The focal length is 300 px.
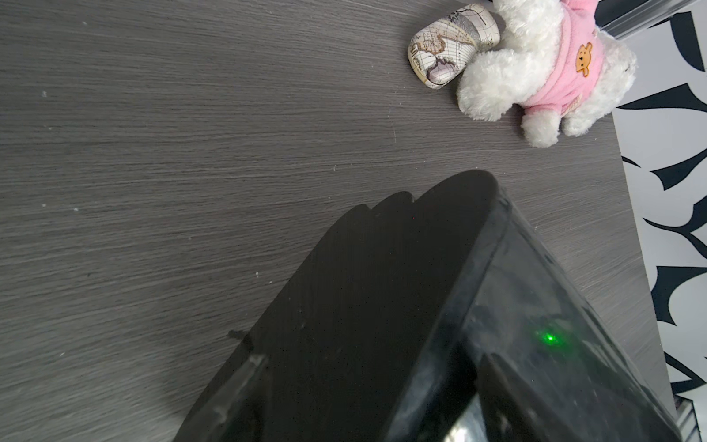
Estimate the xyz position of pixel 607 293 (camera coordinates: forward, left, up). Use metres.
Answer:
(0.490, -0.436, -0.116)

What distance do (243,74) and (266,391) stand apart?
0.245 metres

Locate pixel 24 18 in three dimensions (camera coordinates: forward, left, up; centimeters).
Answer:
(19.9, 21.5, 12.4)

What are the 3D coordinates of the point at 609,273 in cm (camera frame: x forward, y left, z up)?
(49.9, -44.8, -8.6)

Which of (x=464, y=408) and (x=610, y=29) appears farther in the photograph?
(x=610, y=29)

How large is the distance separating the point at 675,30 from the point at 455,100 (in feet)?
1.812

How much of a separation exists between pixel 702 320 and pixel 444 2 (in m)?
0.748

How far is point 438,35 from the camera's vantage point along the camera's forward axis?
324mm

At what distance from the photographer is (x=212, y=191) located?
237 millimetres

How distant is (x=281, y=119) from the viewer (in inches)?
10.52

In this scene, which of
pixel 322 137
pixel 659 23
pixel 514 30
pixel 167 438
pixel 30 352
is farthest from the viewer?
pixel 659 23

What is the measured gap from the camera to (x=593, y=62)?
14.53 inches

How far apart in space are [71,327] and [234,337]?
0.094m

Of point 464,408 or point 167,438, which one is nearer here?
point 464,408

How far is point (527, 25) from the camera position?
12.70 inches

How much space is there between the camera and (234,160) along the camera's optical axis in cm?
24.6

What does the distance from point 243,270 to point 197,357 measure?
0.205 ft

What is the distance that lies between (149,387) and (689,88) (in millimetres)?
903

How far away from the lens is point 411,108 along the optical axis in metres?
0.335

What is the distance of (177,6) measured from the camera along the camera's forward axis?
24.0 centimetres

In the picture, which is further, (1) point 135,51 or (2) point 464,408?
(1) point 135,51

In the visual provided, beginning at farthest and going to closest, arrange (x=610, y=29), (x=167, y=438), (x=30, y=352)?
(x=610, y=29)
(x=167, y=438)
(x=30, y=352)

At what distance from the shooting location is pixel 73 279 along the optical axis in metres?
0.197
